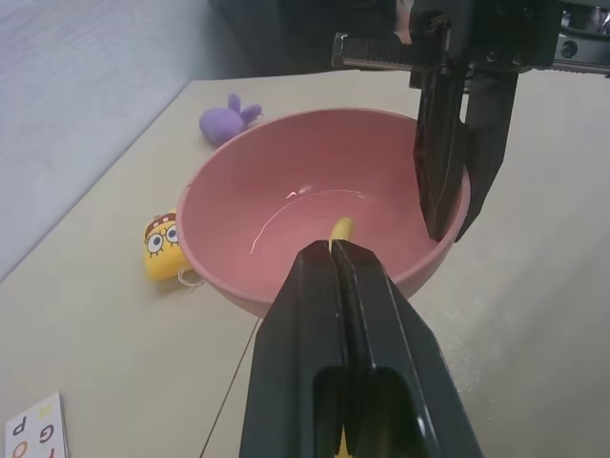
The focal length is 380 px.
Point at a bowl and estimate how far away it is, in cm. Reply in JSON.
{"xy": [272, 193], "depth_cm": 21.2}
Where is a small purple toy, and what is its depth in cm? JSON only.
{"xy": [221, 124], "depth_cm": 55.0}
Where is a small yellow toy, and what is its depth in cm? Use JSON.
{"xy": [164, 257], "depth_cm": 35.9}
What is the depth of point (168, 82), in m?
0.724
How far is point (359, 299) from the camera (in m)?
0.067
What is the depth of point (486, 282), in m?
0.309
